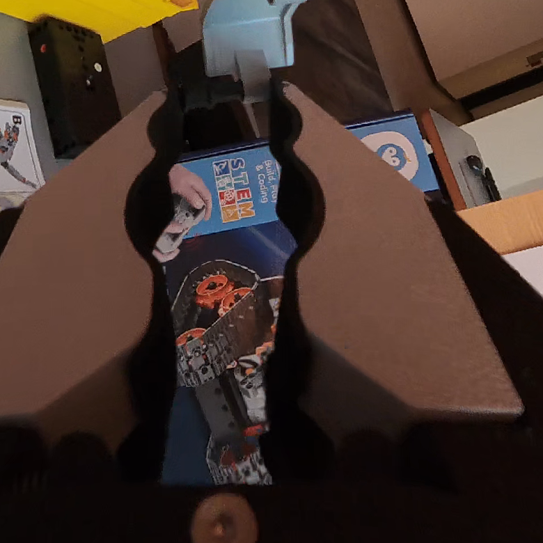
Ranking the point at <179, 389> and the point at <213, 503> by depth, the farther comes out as the point at <179, 389>.
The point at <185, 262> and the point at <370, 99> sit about 4.083 metres from each other.
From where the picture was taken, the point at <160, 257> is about 0.398 metres away.
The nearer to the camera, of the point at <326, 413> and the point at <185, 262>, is the point at <326, 413>.
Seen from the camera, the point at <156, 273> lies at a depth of 0.084 metres.
